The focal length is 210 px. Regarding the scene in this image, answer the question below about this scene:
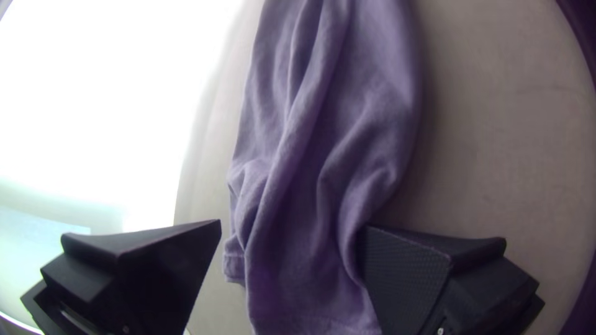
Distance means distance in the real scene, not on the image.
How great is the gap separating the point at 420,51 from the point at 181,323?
182mm

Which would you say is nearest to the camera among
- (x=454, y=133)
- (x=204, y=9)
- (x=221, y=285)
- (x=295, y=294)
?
(x=454, y=133)

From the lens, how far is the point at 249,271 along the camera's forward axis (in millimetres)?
121

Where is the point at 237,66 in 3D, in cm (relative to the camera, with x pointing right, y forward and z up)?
(-6.9, 29.1, 15.9)

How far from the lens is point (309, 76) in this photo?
5.16 inches

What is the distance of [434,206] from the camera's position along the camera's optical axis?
0.09m

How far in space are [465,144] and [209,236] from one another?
0.438 ft

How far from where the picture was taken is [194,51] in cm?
50.6

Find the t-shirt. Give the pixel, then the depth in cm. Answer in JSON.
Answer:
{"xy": [366, 142], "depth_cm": 10.1}

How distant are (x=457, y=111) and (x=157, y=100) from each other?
1.949 ft

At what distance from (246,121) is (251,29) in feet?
0.68

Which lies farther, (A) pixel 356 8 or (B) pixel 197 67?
(B) pixel 197 67

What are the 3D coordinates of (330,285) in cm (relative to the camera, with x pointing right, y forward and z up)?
(2.6, 10.4, -6.3)

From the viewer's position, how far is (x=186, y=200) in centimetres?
35.6

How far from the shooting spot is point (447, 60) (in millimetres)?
85

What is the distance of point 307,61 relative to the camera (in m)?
0.14

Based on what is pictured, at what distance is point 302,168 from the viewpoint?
0.414 feet

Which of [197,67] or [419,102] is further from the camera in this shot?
[197,67]
